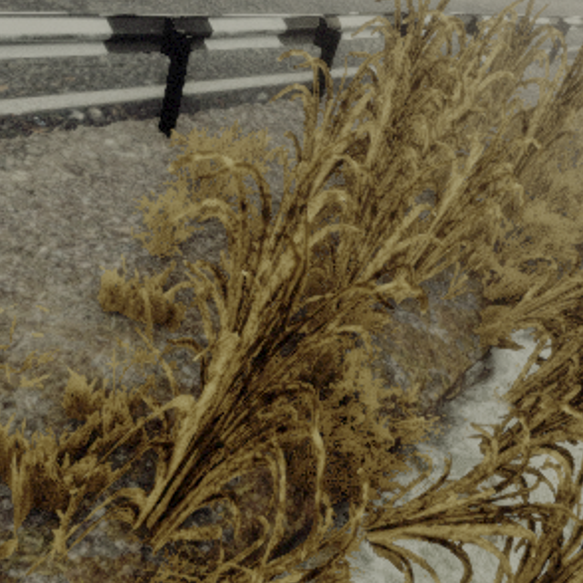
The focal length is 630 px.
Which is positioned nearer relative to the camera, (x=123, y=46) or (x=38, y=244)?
(x=38, y=244)

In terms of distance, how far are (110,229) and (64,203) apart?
1.25 feet

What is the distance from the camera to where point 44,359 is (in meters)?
3.52

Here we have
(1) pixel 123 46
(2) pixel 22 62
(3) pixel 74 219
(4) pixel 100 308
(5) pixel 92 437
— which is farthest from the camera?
(2) pixel 22 62

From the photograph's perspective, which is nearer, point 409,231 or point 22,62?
point 409,231

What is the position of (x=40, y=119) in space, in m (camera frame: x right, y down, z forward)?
(-1.88, -1.34, 5.15)

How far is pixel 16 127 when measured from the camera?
16.4ft

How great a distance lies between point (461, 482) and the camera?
3.01 metres

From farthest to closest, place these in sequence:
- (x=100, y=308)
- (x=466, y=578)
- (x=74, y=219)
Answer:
1. (x=74, y=219)
2. (x=100, y=308)
3. (x=466, y=578)

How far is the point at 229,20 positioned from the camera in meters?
5.76

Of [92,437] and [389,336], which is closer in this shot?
[92,437]

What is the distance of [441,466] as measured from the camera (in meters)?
4.08

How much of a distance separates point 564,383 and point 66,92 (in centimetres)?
449

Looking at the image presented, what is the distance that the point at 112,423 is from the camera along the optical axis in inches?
123

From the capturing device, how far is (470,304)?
507cm

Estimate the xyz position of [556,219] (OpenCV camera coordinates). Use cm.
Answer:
(235, -64, 531)

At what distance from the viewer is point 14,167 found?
4.75 metres

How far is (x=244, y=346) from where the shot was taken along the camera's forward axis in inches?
85.0

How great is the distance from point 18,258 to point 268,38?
3509mm

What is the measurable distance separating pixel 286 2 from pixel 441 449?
7.43m

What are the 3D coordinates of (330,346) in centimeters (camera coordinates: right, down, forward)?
(25, 31, 373)

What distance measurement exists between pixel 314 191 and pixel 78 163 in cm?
180

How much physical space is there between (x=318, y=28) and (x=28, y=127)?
3112 mm
